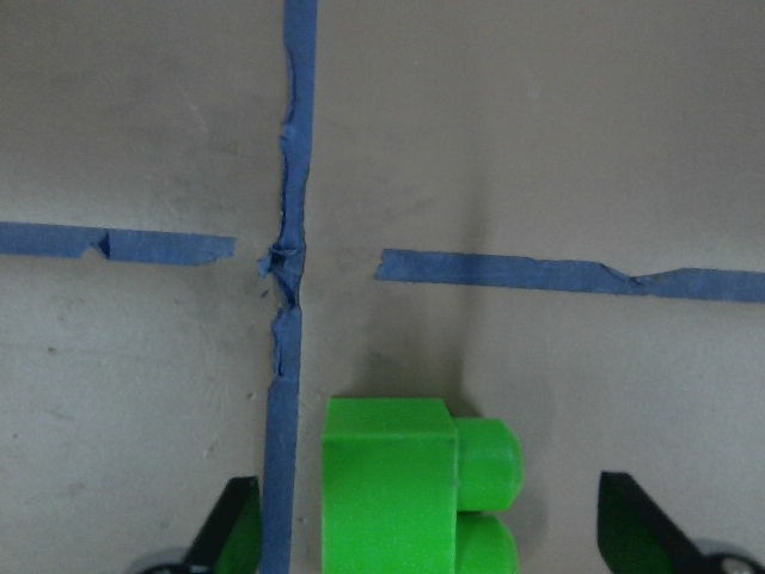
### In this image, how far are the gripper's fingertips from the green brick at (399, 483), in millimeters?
12 mm

